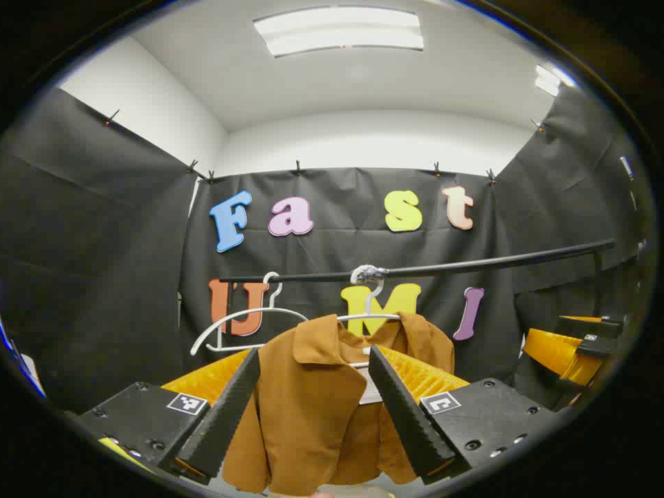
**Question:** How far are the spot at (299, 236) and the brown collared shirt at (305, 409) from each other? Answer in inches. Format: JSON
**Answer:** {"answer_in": 31.0}

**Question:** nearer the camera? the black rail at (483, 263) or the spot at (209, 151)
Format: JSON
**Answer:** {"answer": "black rail at (483, 263)"}

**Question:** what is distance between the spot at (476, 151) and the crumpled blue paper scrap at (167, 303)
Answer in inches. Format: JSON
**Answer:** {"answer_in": null}

